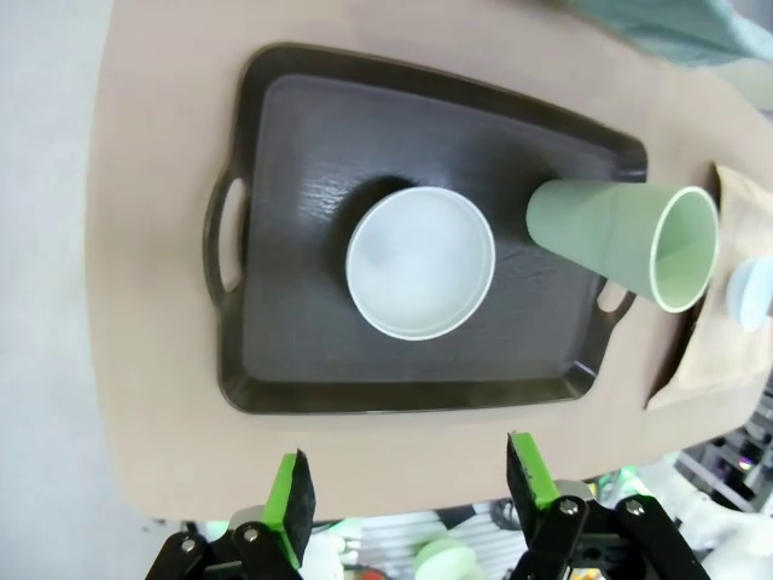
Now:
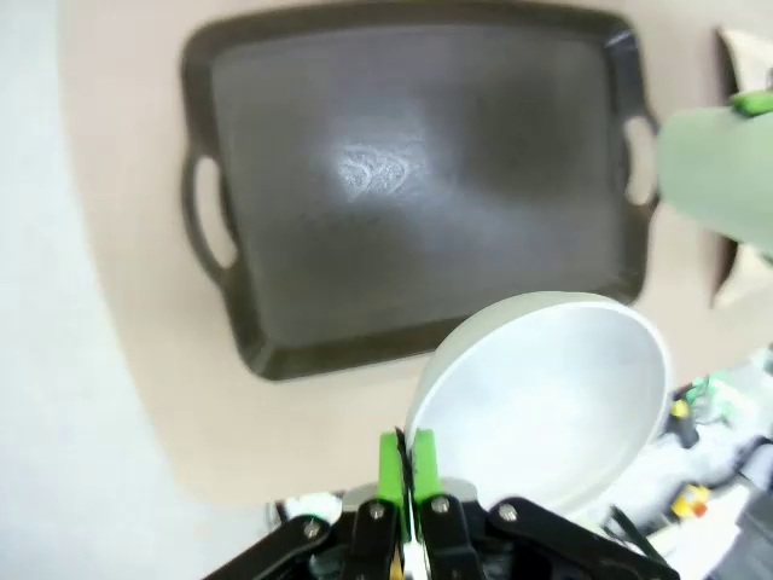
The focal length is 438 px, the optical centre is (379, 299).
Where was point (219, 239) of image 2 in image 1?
[229, 263]
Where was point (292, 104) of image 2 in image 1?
[336, 149]
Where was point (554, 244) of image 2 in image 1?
[526, 333]
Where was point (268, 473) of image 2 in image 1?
[210, 495]
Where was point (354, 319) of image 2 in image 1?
[334, 367]
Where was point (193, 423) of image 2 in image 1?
[149, 434]
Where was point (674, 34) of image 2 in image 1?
[677, 163]
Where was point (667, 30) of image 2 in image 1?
[672, 159]
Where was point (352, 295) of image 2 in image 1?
[338, 344]
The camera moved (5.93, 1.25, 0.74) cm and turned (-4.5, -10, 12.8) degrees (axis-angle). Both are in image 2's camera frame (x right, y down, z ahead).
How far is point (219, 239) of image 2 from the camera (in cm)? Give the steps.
In image 1: (229, 263)
Lens distortion: too large to triangulate
Depth by eye ≈ 32.1 cm
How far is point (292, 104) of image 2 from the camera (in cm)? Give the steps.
In image 1: (336, 149)
Lens distortion: too large to triangulate
Depth by eye ≈ 29.8 cm
